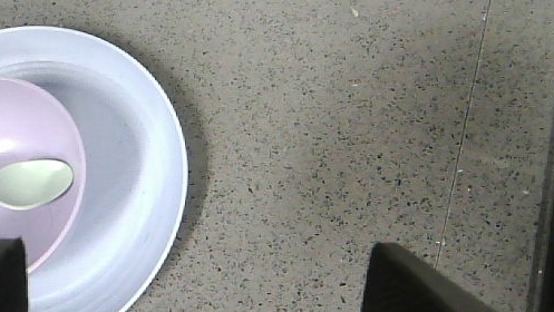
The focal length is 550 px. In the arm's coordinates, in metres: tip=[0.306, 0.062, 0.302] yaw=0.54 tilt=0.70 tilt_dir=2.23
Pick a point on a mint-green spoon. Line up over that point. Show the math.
Mint-green spoon: pixel (26, 185)
Going straight down, the gripper lands at: (229, 311)
Gap right in the image ~ -0.133 m
Gap up in the image ~ 0.078 m
Image right, in the arm's axes = (cos(yaw), sin(yaw)) = (cos(0.54), sin(0.54)) = (0.858, 0.514)
Image up, in the arm's axes = (-sin(yaw), cos(yaw)) = (-0.514, 0.858)
Move = gap right * image right + gap up * image up = -0.133 * (0.858, 0.514) + 0.078 * (-0.514, 0.858) = (-0.154, -0.001) m
New position = tip + move = (0.306, 0.062) + (-0.154, -0.001) = (0.152, 0.061) m
Distance to move = sqrt((-0.154)**2 + (-0.001)**2) = 0.154 m
Already lined up (within 0.02 m)? 0.154 >= 0.02, so no
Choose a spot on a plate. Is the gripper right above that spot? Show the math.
Plate: pixel (113, 252)
Going straight down, the gripper lands at: (229, 311)
Gap right in the image ~ -0.074 m
Gap up in the image ~ 0.035 m
Image right, in the arm's axes = (cos(yaw), sin(yaw)) = (cos(0.54), sin(0.54)) = (0.858, 0.514)
Image up, in the arm's axes = (-sin(yaw), cos(yaw)) = (-0.514, 0.858)
Move = gap right * image right + gap up * image up = -0.074 * (0.858, 0.514) + 0.035 * (-0.514, 0.858) = (-0.081, -0.008) m
New position = tip + move = (0.306, 0.062) + (-0.081, -0.008) = (0.225, 0.054) m
Distance to move = sqrt((-0.081)**2 + (-0.008)**2) = 0.081 m
Lined up (within 0.02 m)? 0.081 >= 0.02, so no
